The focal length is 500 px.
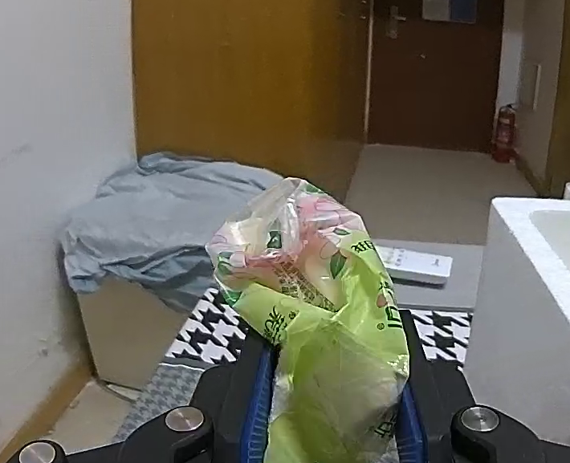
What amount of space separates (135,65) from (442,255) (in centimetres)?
128.4

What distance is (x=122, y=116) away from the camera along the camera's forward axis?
148.9cm

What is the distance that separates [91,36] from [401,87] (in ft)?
9.660

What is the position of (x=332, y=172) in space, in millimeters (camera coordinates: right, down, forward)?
(205, -255, 2117)

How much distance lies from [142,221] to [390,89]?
2.983 m

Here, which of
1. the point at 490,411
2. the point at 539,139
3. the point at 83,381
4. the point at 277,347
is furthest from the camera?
the point at 539,139

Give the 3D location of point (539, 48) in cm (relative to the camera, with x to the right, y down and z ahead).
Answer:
(170.5, -122.2, 284.6)

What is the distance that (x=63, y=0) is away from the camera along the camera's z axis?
1.082 meters

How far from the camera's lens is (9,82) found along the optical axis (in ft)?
3.156

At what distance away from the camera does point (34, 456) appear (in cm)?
6.7

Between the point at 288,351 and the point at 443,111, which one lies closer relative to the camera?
the point at 288,351

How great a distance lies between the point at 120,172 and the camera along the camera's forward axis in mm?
1510

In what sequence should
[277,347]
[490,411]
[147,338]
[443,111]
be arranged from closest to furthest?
1. [490,411]
2. [277,347]
3. [147,338]
4. [443,111]

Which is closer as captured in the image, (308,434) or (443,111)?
(308,434)

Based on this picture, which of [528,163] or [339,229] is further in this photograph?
[528,163]

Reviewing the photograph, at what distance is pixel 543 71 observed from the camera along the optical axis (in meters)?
2.783

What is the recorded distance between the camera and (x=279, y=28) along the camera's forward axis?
1.345m

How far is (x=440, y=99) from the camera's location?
12.081 ft

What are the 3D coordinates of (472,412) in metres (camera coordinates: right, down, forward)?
(0.032, 0.032, 0.078)

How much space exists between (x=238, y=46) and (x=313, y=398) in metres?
1.435

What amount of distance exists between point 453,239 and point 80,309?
1.732 meters

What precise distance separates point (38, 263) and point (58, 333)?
0.224 m

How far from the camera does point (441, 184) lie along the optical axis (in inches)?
120.61
